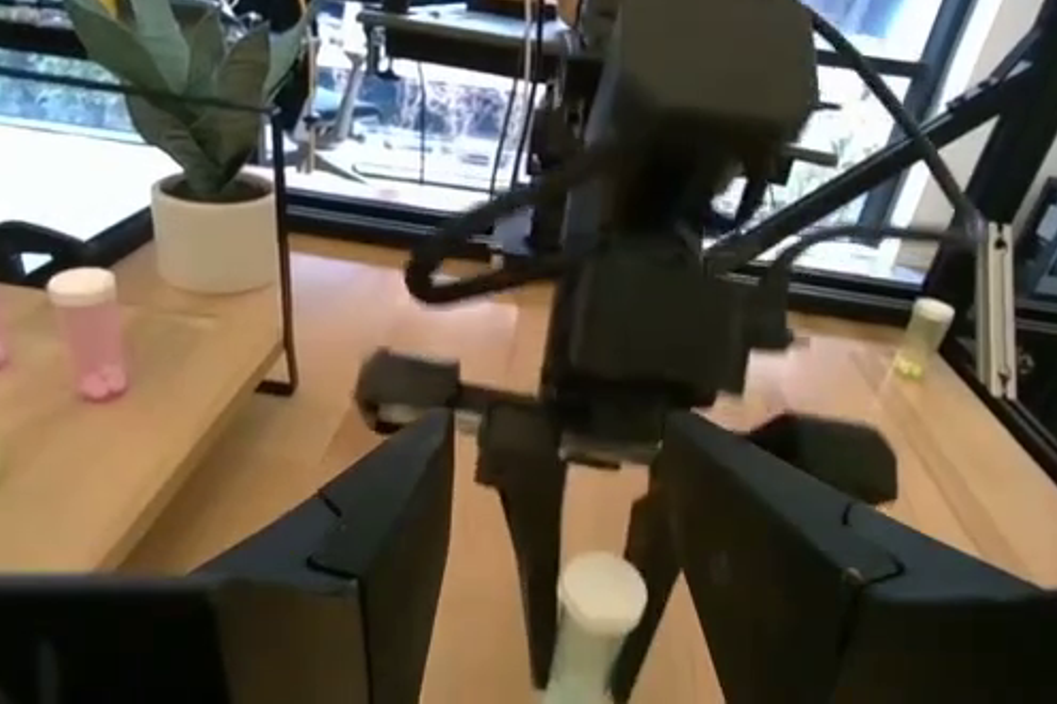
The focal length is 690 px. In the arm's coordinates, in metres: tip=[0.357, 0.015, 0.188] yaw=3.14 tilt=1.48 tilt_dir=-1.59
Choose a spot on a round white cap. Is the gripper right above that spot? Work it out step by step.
Round white cap: at (602, 589)
Where the gripper would land: below the picture
Gap right in the picture ≈ 0.035 m
Gap up in the picture ≈ 0.066 m
Picture right, in the arm's axes = (cos(yaw), sin(yaw)) = (cos(3.14), sin(3.14)) = (-1.000, 0.002)
Picture up, in the arm's axes = (-sin(yaw), cos(yaw)) = (-0.002, -1.000)
Move = gap right * picture right + gap up * picture up = 0.035 * (-1.000, 0.002) + 0.066 * (-0.002, -1.000) = (-0.035, -0.066) m
Target = tip + move = (0.357, 0.015) + (-0.035, -0.066) = (0.322, -0.051) m
Distance to move = sqrt((-0.035)^2 + (-0.066)^2) = 0.075 m
Lined up (within 0.02 m)? 0.075 >= 0.02, so no
